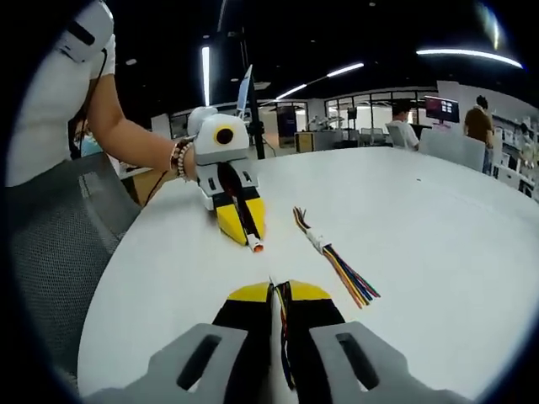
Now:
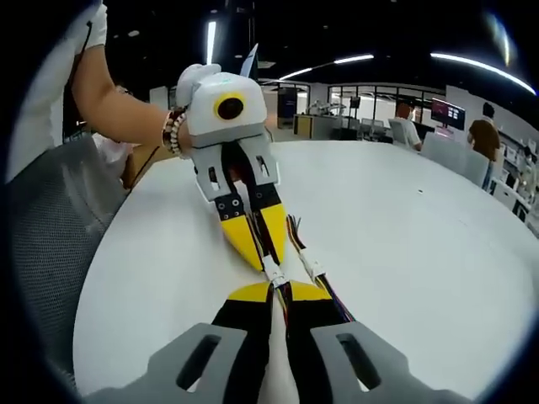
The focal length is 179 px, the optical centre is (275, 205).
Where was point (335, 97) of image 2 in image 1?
[332, 110]
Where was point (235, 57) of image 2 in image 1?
[231, 81]
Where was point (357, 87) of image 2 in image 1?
[352, 98]
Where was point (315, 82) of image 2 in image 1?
[311, 97]
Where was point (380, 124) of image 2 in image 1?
[379, 131]
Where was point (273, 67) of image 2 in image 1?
[269, 88]
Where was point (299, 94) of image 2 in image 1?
[297, 112]
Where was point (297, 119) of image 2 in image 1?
[298, 137]
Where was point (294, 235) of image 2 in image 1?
[300, 220]
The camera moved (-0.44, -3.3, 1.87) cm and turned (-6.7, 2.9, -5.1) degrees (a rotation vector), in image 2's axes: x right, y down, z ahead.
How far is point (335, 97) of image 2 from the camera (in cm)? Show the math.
Same point in image 1: (332, 110)
Lens distortion: too large to triangulate
Depth by eye ≈ 527.7 cm
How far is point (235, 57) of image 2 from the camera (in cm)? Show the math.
Same point in image 1: (231, 81)
Lens distortion: too large to triangulate
Depth by eye ≈ 360.1 cm
